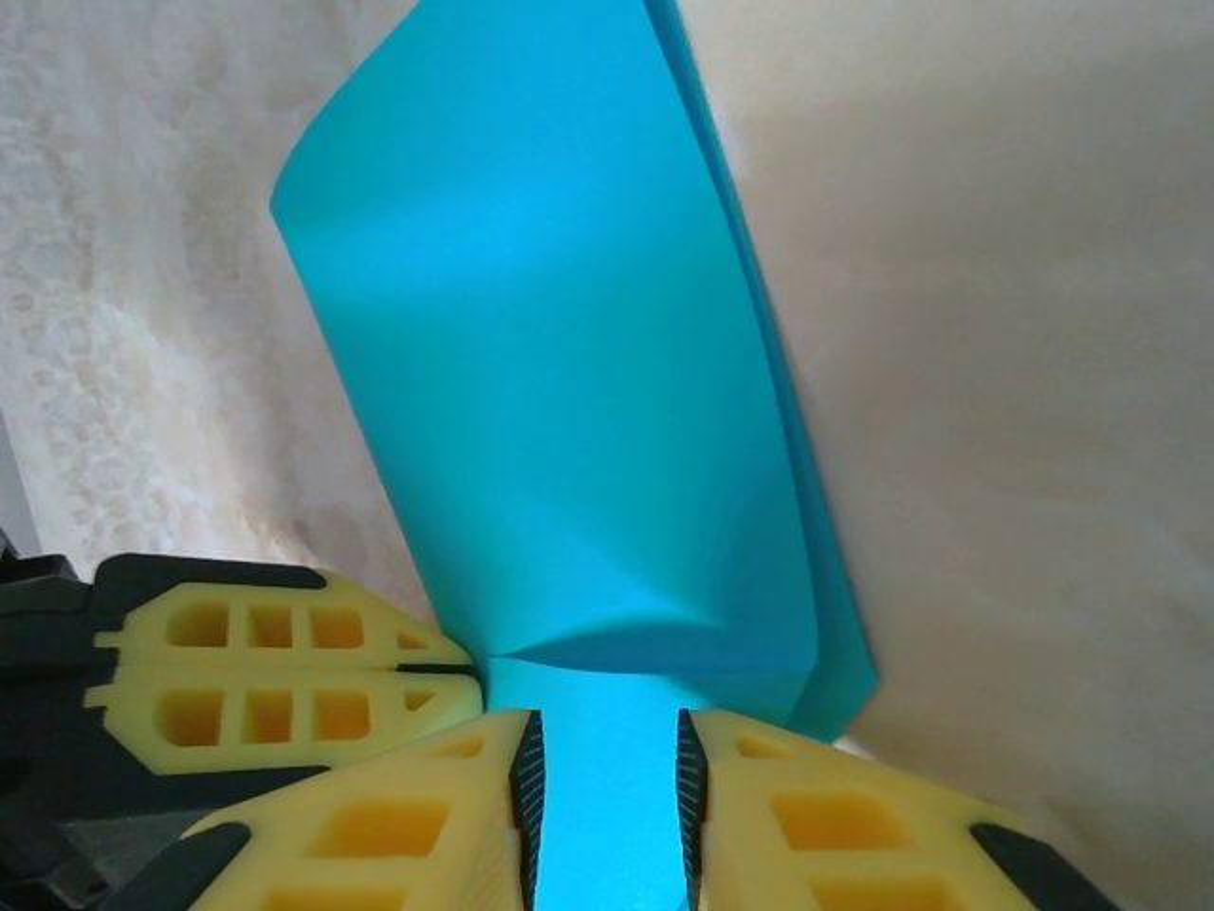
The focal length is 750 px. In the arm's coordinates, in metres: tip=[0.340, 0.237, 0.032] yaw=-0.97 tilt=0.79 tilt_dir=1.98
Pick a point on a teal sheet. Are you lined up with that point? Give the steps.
Teal sheet: pixel (507, 213)
Spot straight below the gripper: (710, 678)
Error right in the image ≈ -0.040 m
Error up in the image ≈ 0.064 m
Image right, in the arm's axes = (cos(yaw), sin(yaw)) = (cos(-0.97), sin(-0.97)) = (0.565, -0.825)
Image up, in the arm's axes = (-sin(yaw), cos(yaw)) = (0.825, 0.565)
Move = error right × image right + error up × image up = -0.040 × (0.565, -0.825) + 0.064 × (0.825, 0.565) = (0.030, 0.069) m
New position = tip + move = (0.340, 0.237) + (0.030, 0.069) = (0.370, 0.306) m
Distance to move = √(0.030² + 0.069²) = 0.075 m
Lined up (within 0.02 m)? 0.075 ≥ 0.02, so no
